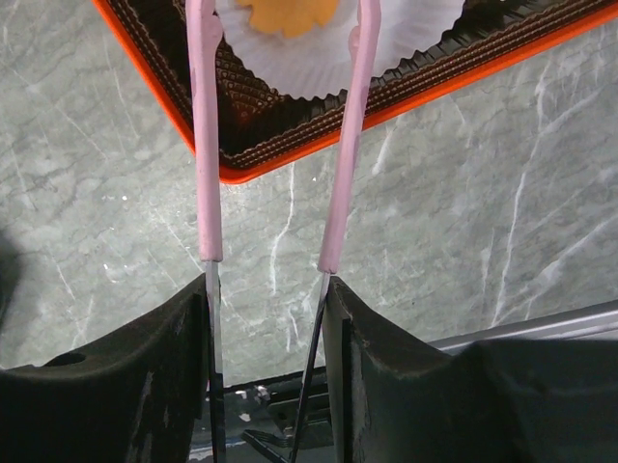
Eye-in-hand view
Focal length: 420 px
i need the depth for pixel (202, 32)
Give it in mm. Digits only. 124
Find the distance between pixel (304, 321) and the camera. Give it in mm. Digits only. 288
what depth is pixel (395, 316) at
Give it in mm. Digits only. 285
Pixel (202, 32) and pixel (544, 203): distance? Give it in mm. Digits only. 201
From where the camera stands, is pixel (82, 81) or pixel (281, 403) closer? pixel (82, 81)
